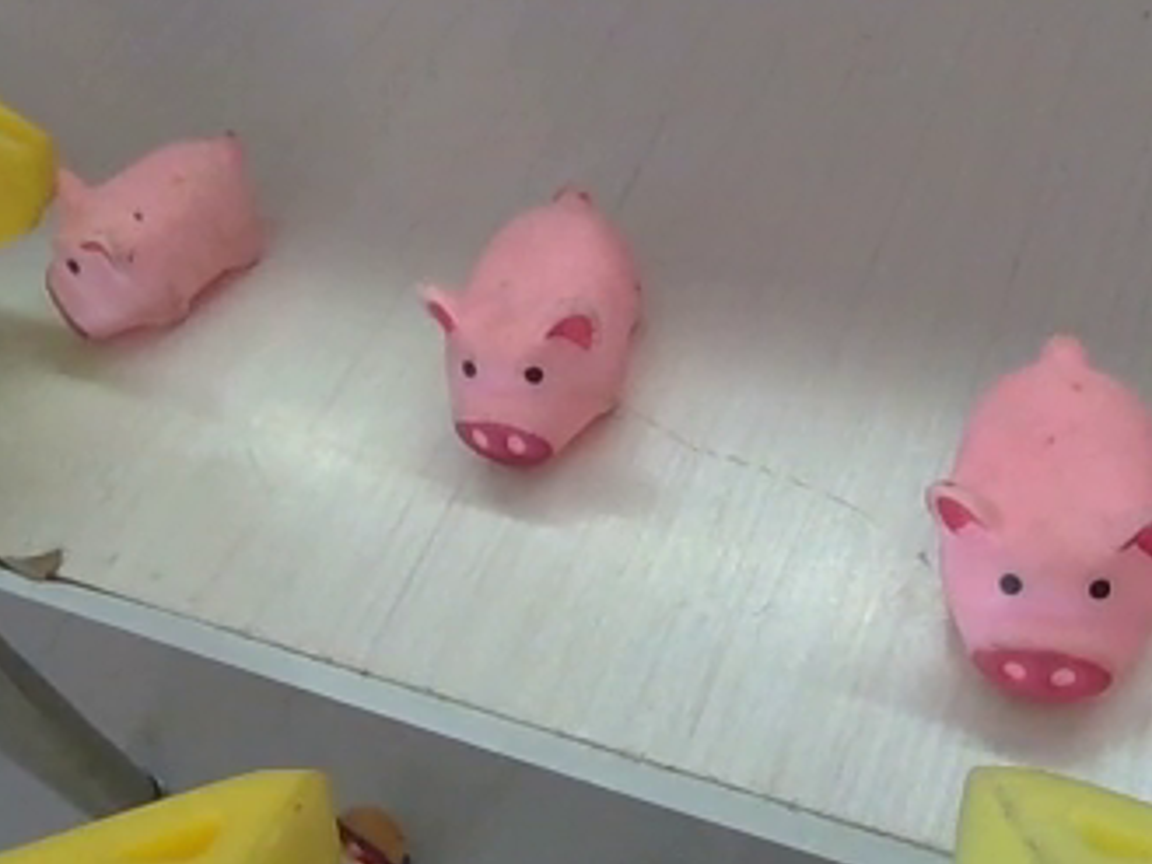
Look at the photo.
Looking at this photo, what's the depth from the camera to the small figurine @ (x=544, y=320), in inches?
Around 8.9 inches.

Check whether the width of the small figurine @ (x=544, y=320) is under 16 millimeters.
No.

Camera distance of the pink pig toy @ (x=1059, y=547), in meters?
Around 0.179 meters.

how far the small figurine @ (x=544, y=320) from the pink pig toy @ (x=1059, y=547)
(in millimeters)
Around 90 millimeters.

